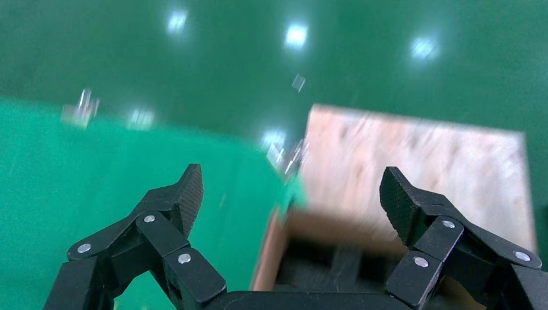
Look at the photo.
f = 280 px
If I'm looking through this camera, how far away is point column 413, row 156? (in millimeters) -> About 442mm.
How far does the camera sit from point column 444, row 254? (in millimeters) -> About 86mm.
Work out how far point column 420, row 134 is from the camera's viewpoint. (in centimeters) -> About 45.0cm.
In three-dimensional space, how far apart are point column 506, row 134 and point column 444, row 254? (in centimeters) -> About 47.6cm.
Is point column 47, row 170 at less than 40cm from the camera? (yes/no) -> No.
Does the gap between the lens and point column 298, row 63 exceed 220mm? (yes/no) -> Yes.
